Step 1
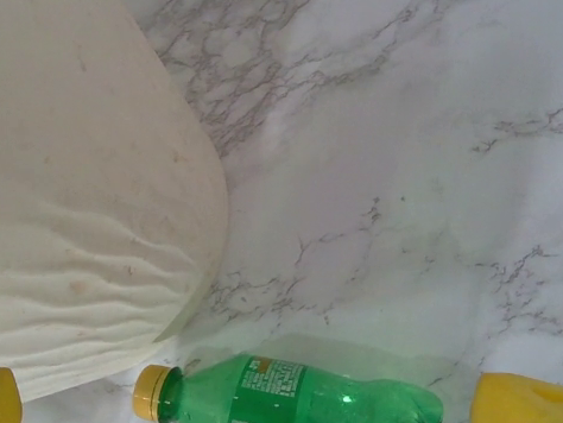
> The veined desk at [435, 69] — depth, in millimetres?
311 millimeters
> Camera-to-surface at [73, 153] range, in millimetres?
140 millimeters
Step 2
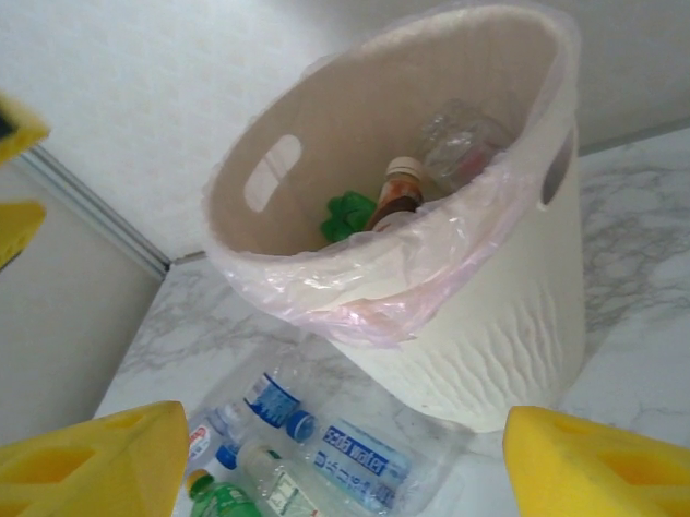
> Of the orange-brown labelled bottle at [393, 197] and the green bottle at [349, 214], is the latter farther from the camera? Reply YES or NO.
YES
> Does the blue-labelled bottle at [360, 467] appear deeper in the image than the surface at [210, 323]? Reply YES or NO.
NO
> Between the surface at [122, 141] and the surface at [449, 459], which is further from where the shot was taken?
the surface at [122, 141]
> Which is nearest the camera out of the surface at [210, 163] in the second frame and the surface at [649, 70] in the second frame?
the surface at [649, 70] in the second frame
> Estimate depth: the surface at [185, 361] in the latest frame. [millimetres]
700 millimeters
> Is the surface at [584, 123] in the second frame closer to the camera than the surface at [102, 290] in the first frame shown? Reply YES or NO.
NO
